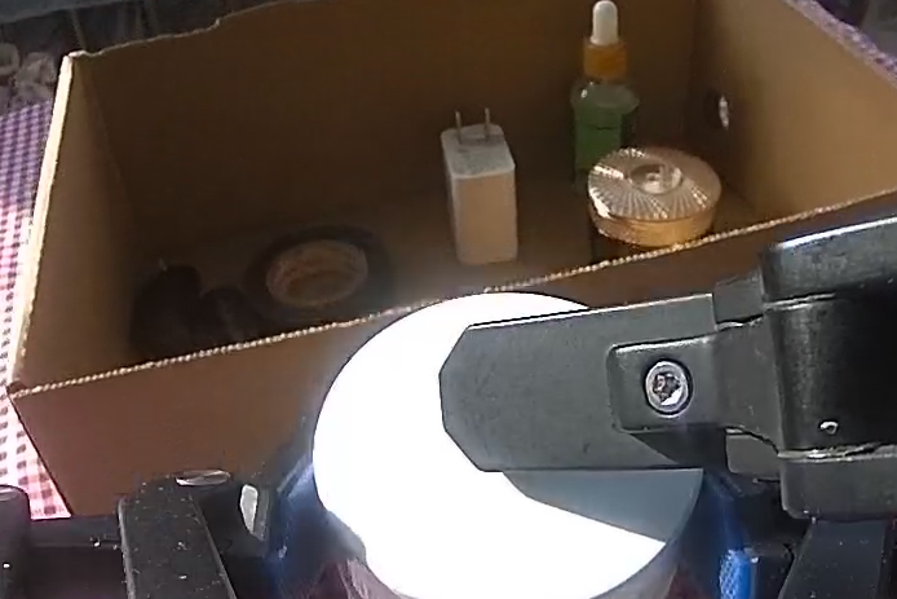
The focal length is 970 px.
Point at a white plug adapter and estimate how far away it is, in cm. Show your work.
Position in the image: (478, 190)
Edge pixels: (473, 123), (492, 263)
Apparent size = sqrt((492 - 473)**2 + (263 - 123)**2) = 141 px
Real size ~ 5.9 cm
Distance = focal length * real size / apparent size = 970 * 5.9 / 141 = 40.6 cm
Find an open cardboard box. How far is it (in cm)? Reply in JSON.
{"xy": [194, 444], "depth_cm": 23.8}
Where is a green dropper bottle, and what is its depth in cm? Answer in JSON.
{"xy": [605, 108], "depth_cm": 41.7}
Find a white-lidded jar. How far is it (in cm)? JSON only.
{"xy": [504, 519], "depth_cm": 10.7}
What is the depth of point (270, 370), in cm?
23.1
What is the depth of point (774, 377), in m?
0.075
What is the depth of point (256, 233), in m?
0.431
